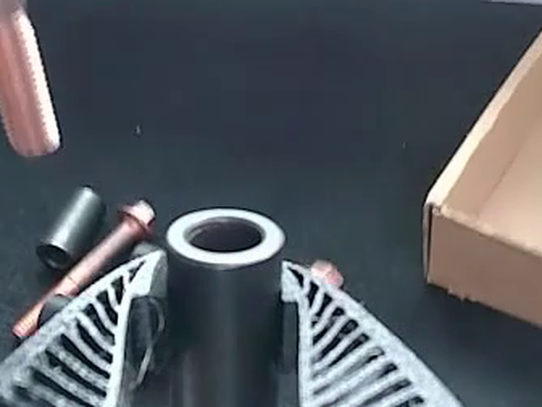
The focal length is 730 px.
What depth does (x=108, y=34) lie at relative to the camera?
1.718ft

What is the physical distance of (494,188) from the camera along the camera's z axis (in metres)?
0.332

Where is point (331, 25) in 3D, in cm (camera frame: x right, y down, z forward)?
(4.1, -12.0, 48.9)

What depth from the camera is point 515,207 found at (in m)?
0.327

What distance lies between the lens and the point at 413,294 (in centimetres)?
30.5

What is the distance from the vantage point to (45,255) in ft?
1.114

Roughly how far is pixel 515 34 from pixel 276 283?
0.377 m

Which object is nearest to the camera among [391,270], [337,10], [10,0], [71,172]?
[10,0]

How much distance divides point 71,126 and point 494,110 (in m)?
0.250

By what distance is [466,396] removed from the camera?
10.48 inches

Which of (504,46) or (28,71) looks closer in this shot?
(28,71)

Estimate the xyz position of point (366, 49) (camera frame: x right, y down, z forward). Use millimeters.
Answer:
(61, -97, 459)

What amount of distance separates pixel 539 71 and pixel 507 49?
10.1 cm

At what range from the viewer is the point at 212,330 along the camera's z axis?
0.395ft

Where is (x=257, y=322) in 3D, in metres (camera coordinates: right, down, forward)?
(-0.002, 0.019, 0.122)

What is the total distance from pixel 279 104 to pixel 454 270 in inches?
6.80

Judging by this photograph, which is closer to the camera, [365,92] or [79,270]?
[79,270]

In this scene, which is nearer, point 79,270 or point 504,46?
point 79,270

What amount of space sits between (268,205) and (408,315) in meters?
0.093

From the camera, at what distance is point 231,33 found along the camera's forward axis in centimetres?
50.0

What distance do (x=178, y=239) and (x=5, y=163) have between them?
32.6cm

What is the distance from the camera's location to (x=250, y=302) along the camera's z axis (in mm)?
119

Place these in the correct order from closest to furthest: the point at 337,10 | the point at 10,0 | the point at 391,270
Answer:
the point at 10,0 → the point at 391,270 → the point at 337,10
